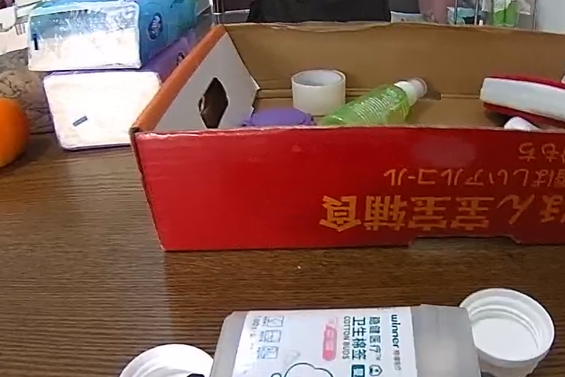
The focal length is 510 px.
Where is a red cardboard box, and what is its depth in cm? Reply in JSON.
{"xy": [448, 174], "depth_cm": 23.5}
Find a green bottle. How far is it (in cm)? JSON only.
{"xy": [384, 106], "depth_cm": 34.7}
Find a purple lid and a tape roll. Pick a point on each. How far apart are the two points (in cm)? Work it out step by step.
Purple lid: at (274, 112), depth ≈ 36.2 cm
Tape roll: at (316, 90), depth ≈ 38.9 cm
Gap across the image ≈ 3.9 cm
Depth gap = 38.9 - 36.2 = 2.7 cm
Distance = √(gap across the image² + depth gap²) = √(3.9² + 2.7²) = 4.7 cm
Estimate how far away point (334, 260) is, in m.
0.26
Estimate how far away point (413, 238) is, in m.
0.27
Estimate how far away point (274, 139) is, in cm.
22.0
